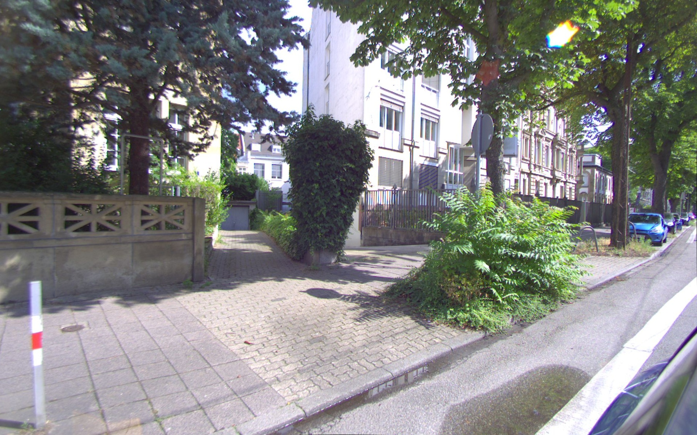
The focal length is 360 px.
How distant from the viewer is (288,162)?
27.8 feet

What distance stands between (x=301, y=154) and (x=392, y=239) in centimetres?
959

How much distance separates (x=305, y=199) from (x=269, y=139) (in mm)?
1383

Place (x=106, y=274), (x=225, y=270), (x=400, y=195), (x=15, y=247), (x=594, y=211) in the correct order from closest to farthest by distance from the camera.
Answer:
(x=15, y=247)
(x=106, y=274)
(x=225, y=270)
(x=400, y=195)
(x=594, y=211)

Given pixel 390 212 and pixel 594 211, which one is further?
pixel 594 211

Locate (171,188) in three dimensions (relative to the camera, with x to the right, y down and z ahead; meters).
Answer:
(-5.19, -0.71, 10.87)

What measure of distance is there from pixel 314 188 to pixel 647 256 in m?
11.3

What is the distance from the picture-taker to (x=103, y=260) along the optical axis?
523 centimetres

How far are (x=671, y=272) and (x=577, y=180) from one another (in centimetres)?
4246

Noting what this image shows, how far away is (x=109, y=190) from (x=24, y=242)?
46.2 inches

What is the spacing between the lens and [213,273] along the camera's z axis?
6954 mm

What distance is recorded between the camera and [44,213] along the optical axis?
4.79 meters

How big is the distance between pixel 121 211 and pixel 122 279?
98cm

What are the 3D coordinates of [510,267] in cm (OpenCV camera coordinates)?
(241, 75, 520)

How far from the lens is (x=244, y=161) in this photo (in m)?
54.6

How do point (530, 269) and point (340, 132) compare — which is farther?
point (340, 132)

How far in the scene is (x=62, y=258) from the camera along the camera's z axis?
4.92m

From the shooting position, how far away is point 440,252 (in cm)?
561

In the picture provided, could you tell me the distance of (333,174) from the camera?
303 inches

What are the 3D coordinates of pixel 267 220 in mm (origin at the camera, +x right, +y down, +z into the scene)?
(-3672, 310, 17240)

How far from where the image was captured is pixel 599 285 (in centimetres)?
760

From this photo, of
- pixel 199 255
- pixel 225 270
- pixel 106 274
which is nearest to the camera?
pixel 106 274

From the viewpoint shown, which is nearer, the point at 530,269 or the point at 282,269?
the point at 530,269
